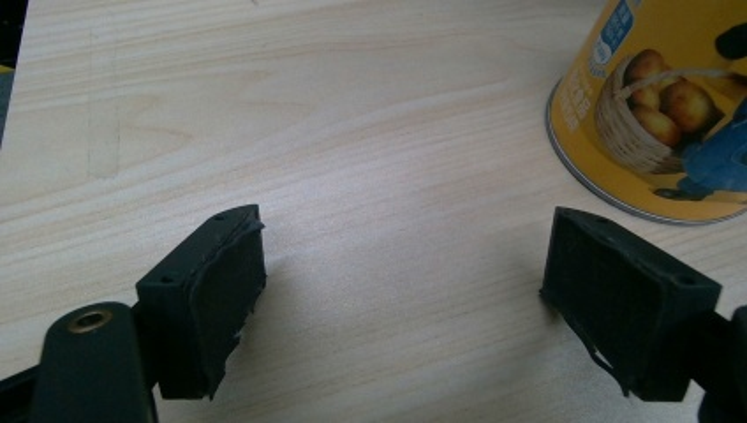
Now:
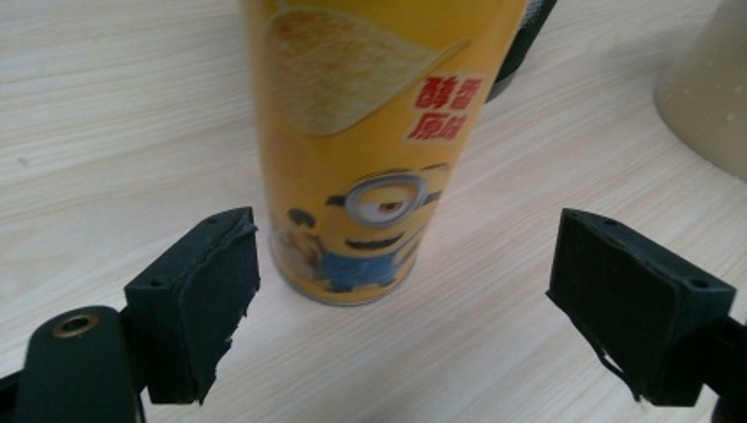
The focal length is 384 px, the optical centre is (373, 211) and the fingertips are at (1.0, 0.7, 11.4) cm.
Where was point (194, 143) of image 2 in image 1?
[436, 1]
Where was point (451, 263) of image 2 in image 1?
out of view
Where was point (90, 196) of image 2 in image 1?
[325, 44]
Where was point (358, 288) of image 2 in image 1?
[708, 196]
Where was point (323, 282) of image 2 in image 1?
[665, 179]
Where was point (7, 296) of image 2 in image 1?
[250, 138]
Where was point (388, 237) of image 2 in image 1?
out of view
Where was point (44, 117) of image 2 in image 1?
out of view
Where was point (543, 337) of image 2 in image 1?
out of view
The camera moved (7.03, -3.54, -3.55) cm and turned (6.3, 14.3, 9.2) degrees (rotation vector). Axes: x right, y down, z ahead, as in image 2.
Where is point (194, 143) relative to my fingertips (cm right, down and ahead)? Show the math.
Match in image 1: (436, 1)
Lens distortion: small
With the camera's turn undone = (436, 1) rotated by (-6.3, -14.3, -9.2) degrees = (310, 53)
Parallax in x = 310 - 194 = 116 px
Pixels from centre = 310 - 373 = -63 px
Depth = (focal length × move right - pixels from centre × move ahead) / parallax = (384 × 7.03 - (-63) × (-3.55)) / 116 = (2699.52 - 223.65) / 116 = 2475.87 / 116 = 21.3 cm
Right of the camera = (x - centre x) × depth / focal length = (194 - 373) × 21.3 / 384 = -9.9 cm
Down from the camera = (y - centre y) × depth / focal length = (143 - 211) × 21.3 / 384 = -3.8 cm
From the fingertips = (right, down, depth) - fingertips = (-9.9, -3.8, 21.3) - (1.0, 0.7, 11.4) = (-10.9, -4.5, 9.9) cm
Between the fingers? no
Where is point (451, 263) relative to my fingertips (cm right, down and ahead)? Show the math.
Match in image 1: out of view, so can't triangulate
Estimated depth ≈ 18.6 cm
Right of the camera = (x - centre x) × depth / focal length = (451 - 373) × 18.6 / 384 = 3.8 cm
Down from the camera = (y - centre y) × depth / focal length = (263 - 211) × 18.6 / 384 = 2.5 cm
From the fingertips = (right, down, depth) - fingertips = (3.8, 2.5, 18.6) - (1.0, 0.7, 11.4) = (2.8, 1.8, 7.2) cm
Between the fingers? no
